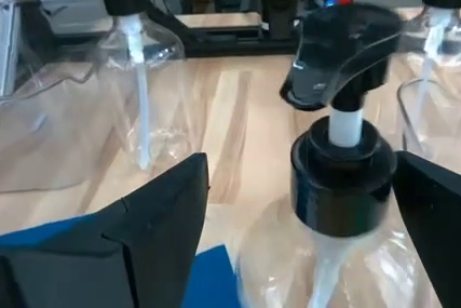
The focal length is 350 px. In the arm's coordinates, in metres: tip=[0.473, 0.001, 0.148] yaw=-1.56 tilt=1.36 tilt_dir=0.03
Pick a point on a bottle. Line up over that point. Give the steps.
Bottle: at (338, 231)
Where the gripper would land: (309, 170)
Offset right in the image: about 0.007 m
Offset up in the image: about -0.017 m
Image right, in the arm's axes = (cos(yaw), sin(yaw)) = (cos(-1.56), sin(-1.56)) = (0.011, -1.000)
Image up, in the arm's axes = (-sin(yaw), cos(yaw)) = (1.000, 0.011)
Move = offset right * image right + offset up * image up = 0.007 * (0.011, -1.000) + (-0.017) * (1.000, 0.011) = (-0.017, -0.007) m
Goal = tip + move = (0.473, 0.001) + (-0.017, -0.007) = (0.456, -0.006) m
Distance to move = sqrt((-0.017)^2 + (-0.007)^2) = 0.018 m
Lined up before moving (within 0.02 m)? 0.018 < 0.02, so yes
